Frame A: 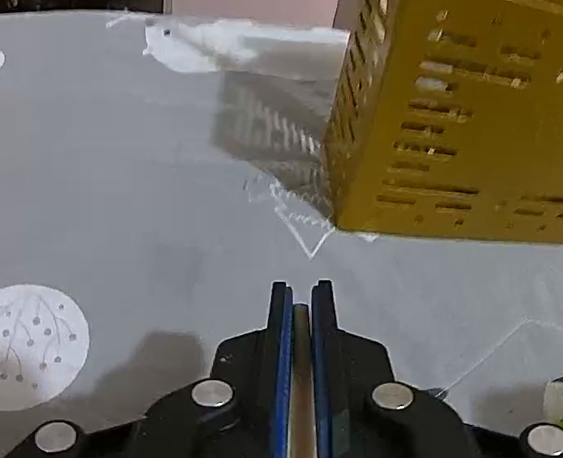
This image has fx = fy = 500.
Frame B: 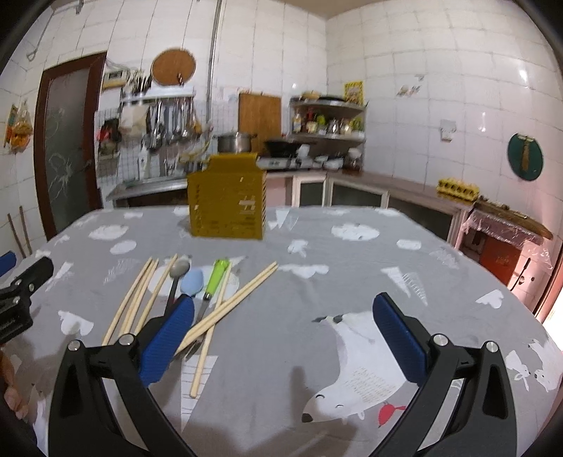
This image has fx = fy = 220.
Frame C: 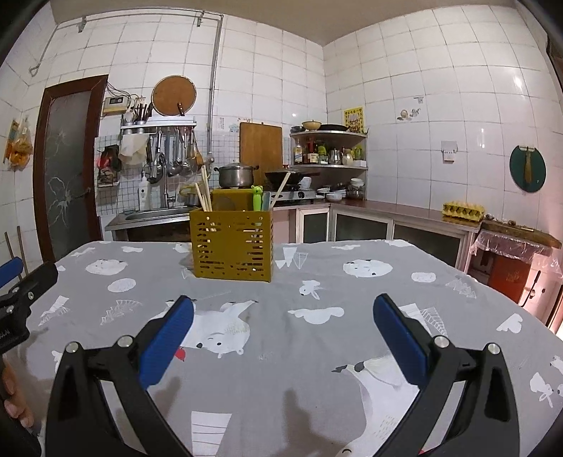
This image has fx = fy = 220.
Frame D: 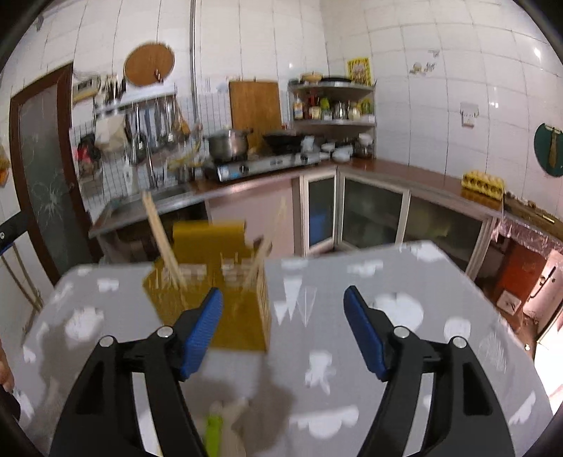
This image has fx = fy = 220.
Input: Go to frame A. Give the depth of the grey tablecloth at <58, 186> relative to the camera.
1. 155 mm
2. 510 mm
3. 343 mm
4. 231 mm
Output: 4. 231 mm
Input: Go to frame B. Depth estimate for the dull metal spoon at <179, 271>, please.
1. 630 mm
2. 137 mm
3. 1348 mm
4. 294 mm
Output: 4. 294 mm
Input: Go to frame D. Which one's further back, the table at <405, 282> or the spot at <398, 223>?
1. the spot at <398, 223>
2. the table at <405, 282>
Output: 1. the spot at <398, 223>
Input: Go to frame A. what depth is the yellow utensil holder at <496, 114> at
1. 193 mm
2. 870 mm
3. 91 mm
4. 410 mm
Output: 1. 193 mm
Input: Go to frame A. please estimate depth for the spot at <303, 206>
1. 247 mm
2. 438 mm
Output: 1. 247 mm
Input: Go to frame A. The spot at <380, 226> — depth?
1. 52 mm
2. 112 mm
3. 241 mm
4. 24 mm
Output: 3. 241 mm
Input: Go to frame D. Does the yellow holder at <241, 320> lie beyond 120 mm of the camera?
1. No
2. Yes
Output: 2. Yes
